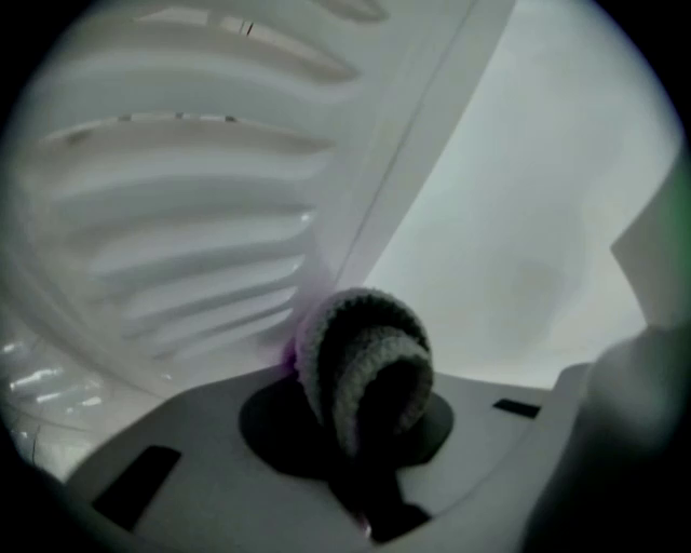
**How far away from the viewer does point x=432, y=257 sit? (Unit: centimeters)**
29.6 centimeters

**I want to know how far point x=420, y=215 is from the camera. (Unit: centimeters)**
29.0 centimeters

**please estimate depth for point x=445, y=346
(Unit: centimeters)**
31.3 centimeters

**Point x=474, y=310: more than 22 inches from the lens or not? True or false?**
false

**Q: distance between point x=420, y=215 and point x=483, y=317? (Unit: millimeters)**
229 millimeters

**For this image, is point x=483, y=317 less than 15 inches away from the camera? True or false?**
true

